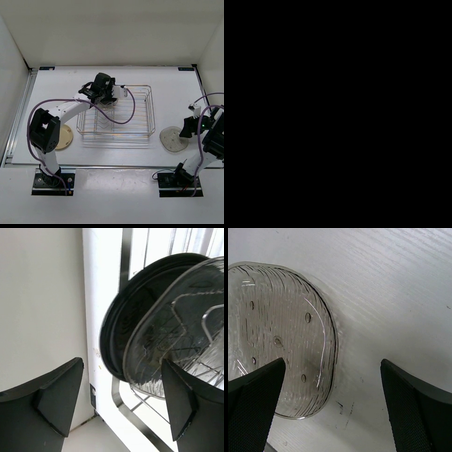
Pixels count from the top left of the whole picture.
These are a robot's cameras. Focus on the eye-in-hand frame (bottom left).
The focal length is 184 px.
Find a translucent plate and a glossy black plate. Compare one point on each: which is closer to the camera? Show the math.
Translucent plate: pixel (191, 321), depth ≈ 18.4 cm
Glossy black plate: pixel (117, 321), depth ≈ 15.5 cm
Comparison: 15.5 < 18.4
Closer to the camera: glossy black plate
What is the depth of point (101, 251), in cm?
35.9
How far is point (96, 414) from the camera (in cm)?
73.5
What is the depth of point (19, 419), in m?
0.07
